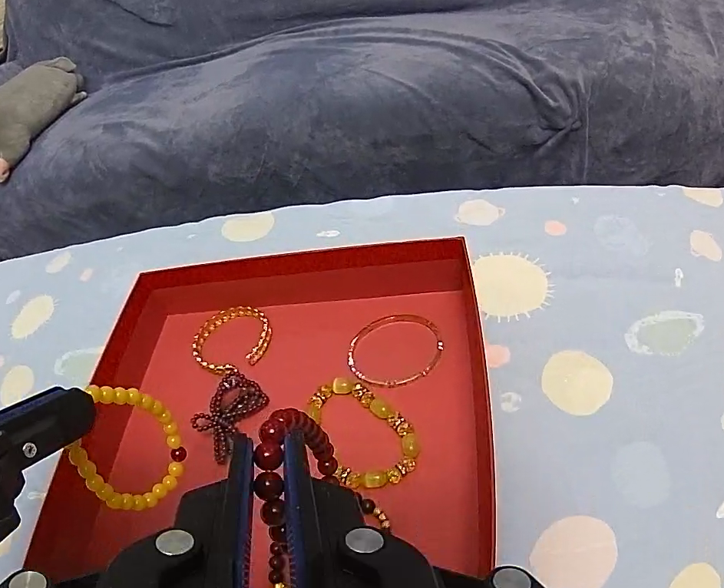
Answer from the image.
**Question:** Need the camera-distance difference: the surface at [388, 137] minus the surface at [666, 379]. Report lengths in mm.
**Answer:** The camera's distance to the surface at [388, 137] is greater than its distance to the surface at [666, 379] by 526 mm.

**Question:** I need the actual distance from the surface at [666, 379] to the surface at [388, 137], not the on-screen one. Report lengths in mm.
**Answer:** A string stretched from the surface at [666, 379] to the surface at [388, 137] would measure 631 mm.

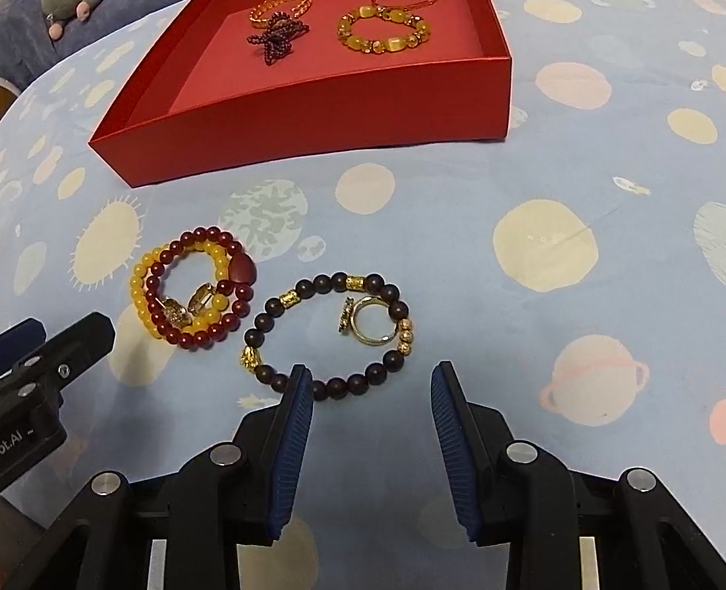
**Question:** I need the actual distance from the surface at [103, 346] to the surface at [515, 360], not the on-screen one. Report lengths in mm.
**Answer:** A string stretched from the surface at [103, 346] to the surface at [515, 360] would measure 167 mm.

